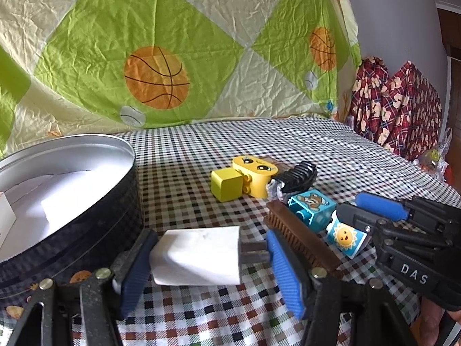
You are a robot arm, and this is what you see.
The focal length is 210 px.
Any idea how far the white block at 187,257 is from the small box at 227,181? Answer: The actual distance between the white block at 187,257 and the small box at 227,181 is close to 13.7 centimeters.
Let's figure out how wide the small box at 227,181 is. Answer: To fit around the small box at 227,181, the fingers should spread 3.6 centimeters.
Would you say the small box at 227,181 or the white block at 187,257 is farther from the camera? Answer: Between the small box at 227,181 and the white block at 187,257, the one lying at greater depth is the small box.
